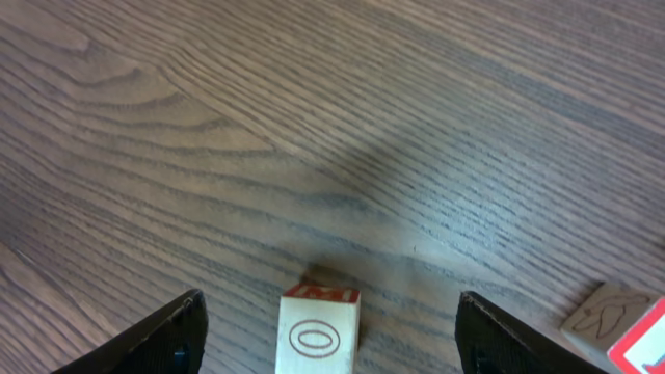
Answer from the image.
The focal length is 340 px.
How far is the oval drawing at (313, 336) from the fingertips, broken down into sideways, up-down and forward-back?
left 0.6cm, down 3.4cm, forward 2.1cm

